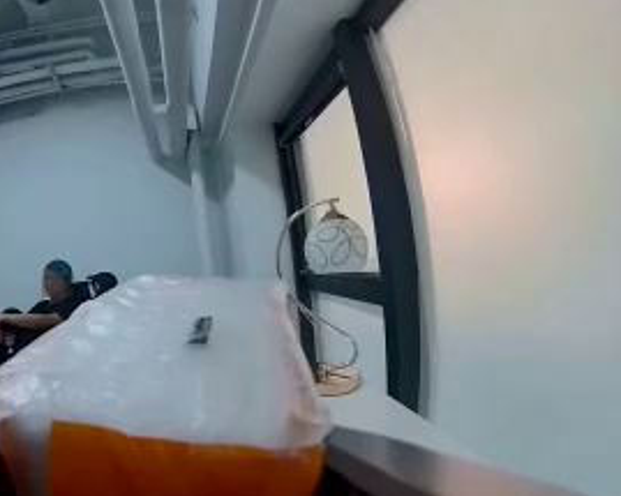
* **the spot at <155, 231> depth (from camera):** 2.68 m
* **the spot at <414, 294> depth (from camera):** 1.15 m
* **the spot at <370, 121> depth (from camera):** 1.13 m
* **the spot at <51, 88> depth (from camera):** 2.13 m
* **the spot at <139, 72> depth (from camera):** 1.40 m
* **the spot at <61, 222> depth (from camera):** 2.37 m
